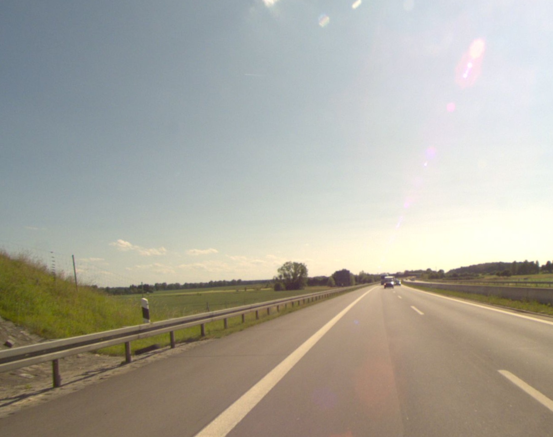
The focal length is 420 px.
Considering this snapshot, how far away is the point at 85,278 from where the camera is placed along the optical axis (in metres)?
19.7

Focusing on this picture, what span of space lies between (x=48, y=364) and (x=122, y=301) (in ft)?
44.9

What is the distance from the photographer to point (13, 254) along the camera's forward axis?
20.9 m

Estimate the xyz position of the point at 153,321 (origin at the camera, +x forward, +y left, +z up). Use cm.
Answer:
(2095, 543, -493)

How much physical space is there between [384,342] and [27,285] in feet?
43.6

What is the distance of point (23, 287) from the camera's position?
16951 mm

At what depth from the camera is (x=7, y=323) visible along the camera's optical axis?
1420 centimetres

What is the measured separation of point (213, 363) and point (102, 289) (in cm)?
1498

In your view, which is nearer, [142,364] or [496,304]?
[142,364]

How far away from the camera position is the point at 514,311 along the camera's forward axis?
1743 centimetres

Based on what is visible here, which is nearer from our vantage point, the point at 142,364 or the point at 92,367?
the point at 142,364

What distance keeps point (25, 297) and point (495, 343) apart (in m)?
14.8

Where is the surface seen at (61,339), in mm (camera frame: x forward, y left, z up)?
(13900, 6177, -3736)

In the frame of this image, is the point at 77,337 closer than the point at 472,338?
No

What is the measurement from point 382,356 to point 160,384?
4.36 m

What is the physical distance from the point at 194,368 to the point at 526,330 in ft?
30.4

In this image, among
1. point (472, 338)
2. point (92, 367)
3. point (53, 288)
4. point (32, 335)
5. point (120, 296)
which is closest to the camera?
point (472, 338)

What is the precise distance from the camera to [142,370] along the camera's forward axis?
9.22m

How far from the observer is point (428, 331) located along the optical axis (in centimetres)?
1184

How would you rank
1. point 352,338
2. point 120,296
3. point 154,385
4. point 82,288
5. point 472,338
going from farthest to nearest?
point 120,296
point 82,288
point 352,338
point 472,338
point 154,385

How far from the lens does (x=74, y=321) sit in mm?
15756

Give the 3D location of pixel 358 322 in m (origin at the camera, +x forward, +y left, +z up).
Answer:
(15.67, -3.28, -4.04)

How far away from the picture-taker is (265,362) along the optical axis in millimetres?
8801
